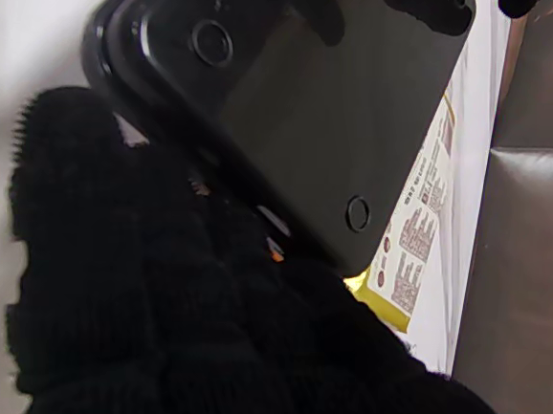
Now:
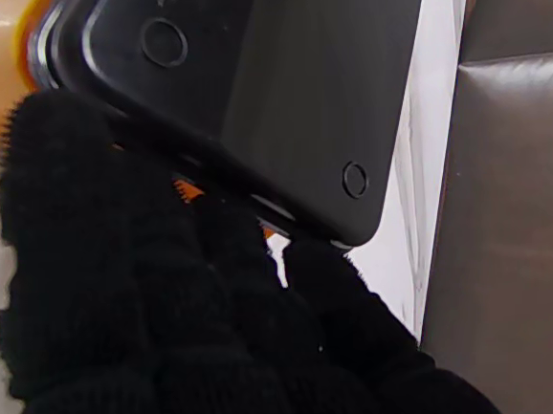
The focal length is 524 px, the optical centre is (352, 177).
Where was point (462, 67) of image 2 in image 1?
[494, 151]
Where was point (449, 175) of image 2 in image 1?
[478, 246]
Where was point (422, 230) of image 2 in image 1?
[456, 296]
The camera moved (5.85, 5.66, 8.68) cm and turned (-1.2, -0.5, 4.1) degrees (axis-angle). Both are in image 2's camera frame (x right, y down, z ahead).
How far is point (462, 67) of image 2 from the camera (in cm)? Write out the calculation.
Match in image 1: (494, 151)
Lens distortion: small
Corrected for the turn = (494, 151) rotated by (1.2, 0.5, -4.1) degrees = (497, 130)
Parallax in y = 130 - 67 = 63 px
Pixels from centre = 130 - 177 = -47 px
Depth = (focal length · move down - pixels from centre · move ahead) / parallax = (524 · 5.66 - (-47) · 8.68) / 63 = (2965.84 - (-407.96)) / 63 = 3373.8 / 63 = 53.6 cm
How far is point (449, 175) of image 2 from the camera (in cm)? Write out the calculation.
Match in image 1: (478, 246)
Lens distortion: small
Corrected for the turn = (478, 246) rotated by (1.2, 0.5, -4.1) degrees = (487, 226)
Parallax in y = 226 - 175 = 51 px
Pixels from centre = 226 - 177 = 49 px
Depth = (focal length · move down - pixels from centre · move ahead) / parallax = (524 · 5.66 - 49 · 8.68) / 51 = (2965.84 - 425.32) / 51 = 2540.52 / 51 = 49.8 cm
